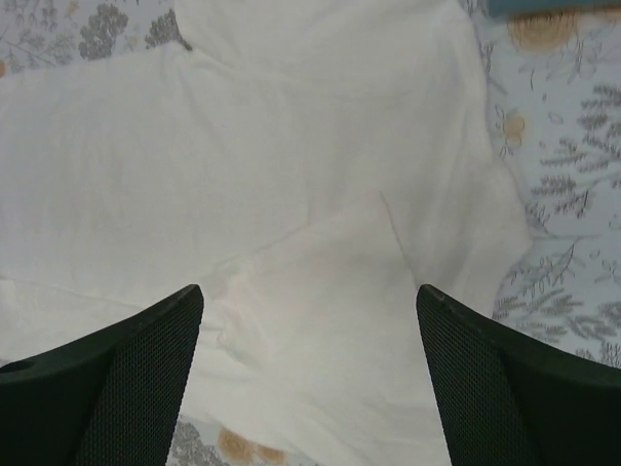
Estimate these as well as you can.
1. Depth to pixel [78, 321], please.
477mm
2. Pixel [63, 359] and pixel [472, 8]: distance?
301mm
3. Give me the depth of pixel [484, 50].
267mm
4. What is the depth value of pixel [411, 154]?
294mm
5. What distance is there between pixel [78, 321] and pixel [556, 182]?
507mm
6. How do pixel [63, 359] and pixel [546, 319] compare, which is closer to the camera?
pixel [63, 359]
